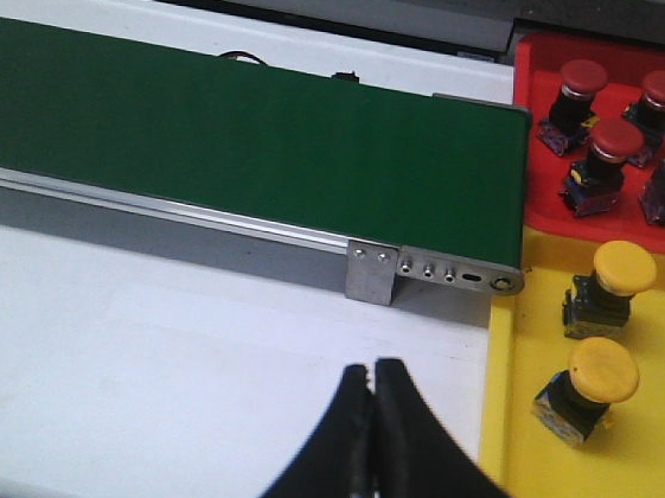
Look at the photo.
In a left-right mirrored copy of this photo, which side shows the red button at (583,77), right or left?
left

In a depth visualization where nearer surfaces are drawn brighter, which would appear darker, the yellow button at (602,368) or the red button at (583,77)?
the red button

If the two vertical halves of the frame changed places, would the part of the yellow tray at (663,478) be found to the left of the centre line?
yes

